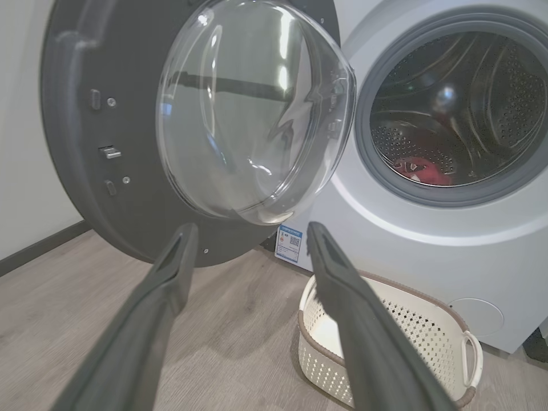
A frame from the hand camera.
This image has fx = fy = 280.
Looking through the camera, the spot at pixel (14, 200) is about 735 millimeters away.
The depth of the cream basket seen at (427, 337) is 611 millimeters.
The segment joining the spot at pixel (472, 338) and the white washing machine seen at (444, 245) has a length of 177 millimeters.
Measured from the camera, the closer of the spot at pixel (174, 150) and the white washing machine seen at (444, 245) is the spot at pixel (174, 150).
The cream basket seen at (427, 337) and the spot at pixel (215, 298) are 504 millimeters apart.
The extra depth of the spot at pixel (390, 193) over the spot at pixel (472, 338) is 117 millimeters.
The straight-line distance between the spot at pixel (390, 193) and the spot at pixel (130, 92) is 533 millimeters.
